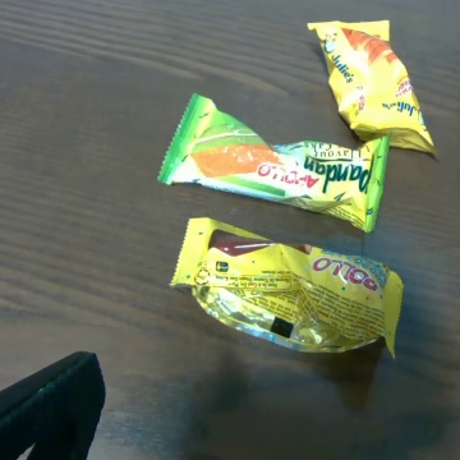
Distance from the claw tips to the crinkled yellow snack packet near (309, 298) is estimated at 90 mm.
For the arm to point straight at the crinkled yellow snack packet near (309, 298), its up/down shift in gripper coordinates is 36 mm down.
